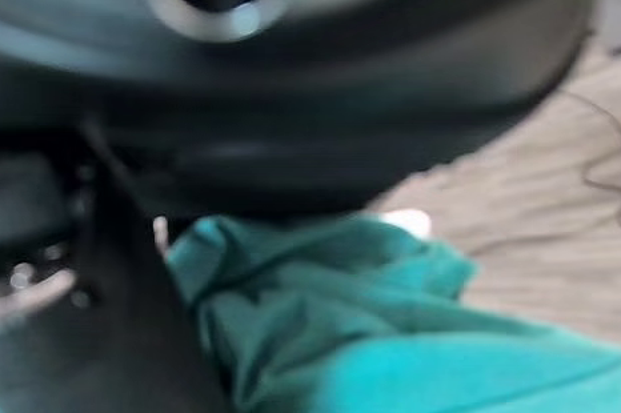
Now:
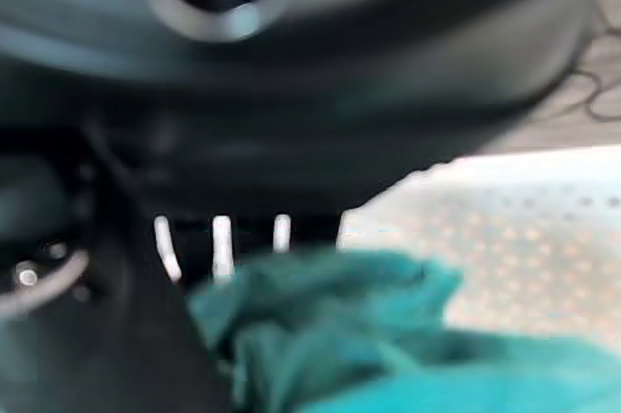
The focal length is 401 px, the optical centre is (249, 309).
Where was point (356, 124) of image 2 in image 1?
on the gripper
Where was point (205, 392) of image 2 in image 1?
on the gripper
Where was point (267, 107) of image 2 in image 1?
on the gripper
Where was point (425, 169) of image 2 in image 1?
on the gripper
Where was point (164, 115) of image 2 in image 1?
on the gripper
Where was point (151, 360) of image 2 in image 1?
on the gripper
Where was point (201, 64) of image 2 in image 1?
on the gripper
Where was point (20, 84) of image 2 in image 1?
on the gripper
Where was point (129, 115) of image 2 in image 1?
on the gripper
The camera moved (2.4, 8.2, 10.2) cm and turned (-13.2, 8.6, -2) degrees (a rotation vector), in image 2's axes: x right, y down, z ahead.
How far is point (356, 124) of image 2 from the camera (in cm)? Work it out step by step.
In image 1: it moves with the camera, so can't triangulate
Estimated depth: about 6.0 cm
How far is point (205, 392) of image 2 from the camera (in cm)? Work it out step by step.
In image 1: it moves with the camera, so can't triangulate
Estimated depth: about 8.2 cm
